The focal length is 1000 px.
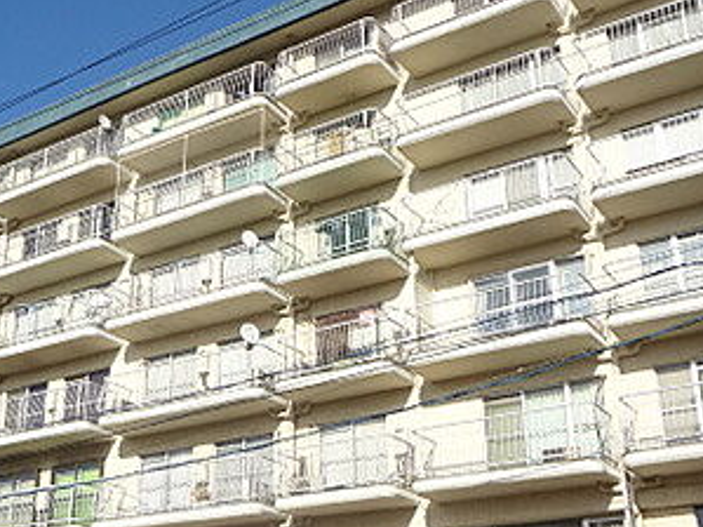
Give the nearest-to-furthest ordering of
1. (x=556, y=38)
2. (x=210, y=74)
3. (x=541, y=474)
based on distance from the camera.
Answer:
(x=541, y=474) → (x=556, y=38) → (x=210, y=74)

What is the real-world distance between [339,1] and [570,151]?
8796 millimetres

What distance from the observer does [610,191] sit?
24683mm

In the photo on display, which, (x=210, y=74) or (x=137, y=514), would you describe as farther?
(x=210, y=74)

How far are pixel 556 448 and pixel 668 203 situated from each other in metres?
6.41

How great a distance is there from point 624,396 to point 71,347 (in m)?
17.6

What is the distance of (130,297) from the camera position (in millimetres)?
32084

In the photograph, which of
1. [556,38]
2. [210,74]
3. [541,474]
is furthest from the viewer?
[210,74]

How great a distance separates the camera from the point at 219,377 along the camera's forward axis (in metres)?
29.8

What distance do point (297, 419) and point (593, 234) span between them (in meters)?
9.34

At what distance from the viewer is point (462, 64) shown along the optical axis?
29470 mm

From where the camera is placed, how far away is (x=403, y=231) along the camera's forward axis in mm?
28148

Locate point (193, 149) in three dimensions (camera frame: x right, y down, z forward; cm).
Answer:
(-522, -378, 3289)

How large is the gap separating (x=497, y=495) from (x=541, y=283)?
542 cm

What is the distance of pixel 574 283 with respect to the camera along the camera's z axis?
25650 millimetres

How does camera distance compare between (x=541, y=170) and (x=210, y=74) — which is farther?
(x=210, y=74)

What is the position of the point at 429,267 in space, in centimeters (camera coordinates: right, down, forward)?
(207, 11, 2775)

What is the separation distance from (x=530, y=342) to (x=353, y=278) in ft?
18.8

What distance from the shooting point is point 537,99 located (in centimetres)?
2602

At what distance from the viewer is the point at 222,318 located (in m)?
30.3

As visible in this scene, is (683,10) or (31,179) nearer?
(683,10)

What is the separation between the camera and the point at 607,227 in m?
25.8

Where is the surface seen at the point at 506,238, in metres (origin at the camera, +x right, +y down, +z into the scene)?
(3.90, -0.61, 26.30)
